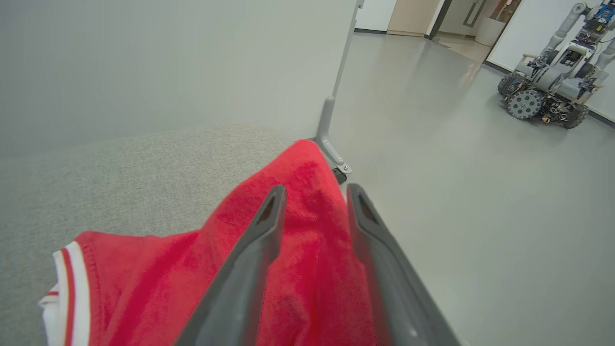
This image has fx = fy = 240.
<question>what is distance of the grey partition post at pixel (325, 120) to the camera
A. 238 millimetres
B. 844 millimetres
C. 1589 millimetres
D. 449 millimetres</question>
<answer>B</answer>
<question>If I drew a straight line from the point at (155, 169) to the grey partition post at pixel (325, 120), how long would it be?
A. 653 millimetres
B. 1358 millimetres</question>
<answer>A</answer>
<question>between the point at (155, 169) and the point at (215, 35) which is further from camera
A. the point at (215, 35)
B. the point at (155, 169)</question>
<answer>A</answer>
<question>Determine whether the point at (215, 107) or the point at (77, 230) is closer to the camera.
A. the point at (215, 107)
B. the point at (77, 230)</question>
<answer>B</answer>
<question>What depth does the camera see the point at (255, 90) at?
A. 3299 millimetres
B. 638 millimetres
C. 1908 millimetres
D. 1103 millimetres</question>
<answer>B</answer>
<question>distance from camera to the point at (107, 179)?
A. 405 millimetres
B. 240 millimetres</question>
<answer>B</answer>
